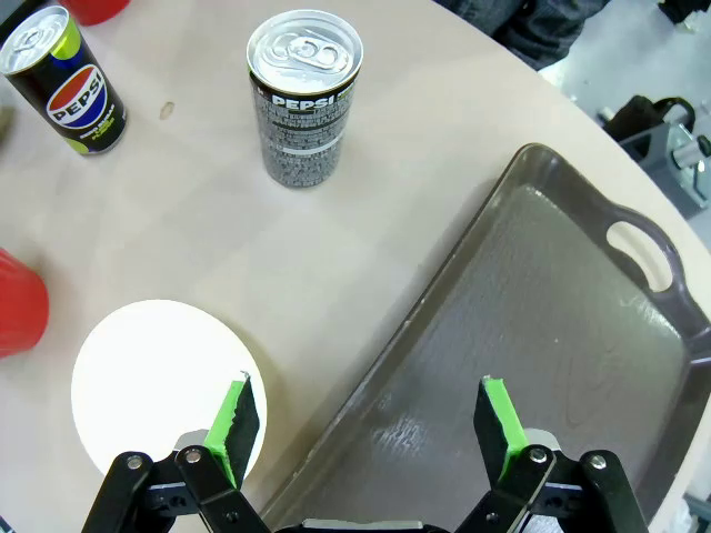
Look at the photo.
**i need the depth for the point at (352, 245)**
The depth is 25.8 centimeters.

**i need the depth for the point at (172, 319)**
The depth is 18.9 centimeters.

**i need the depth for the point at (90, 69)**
The depth is 18.1 centimeters.

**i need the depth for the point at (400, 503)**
The depth is 23.1 centimeters.

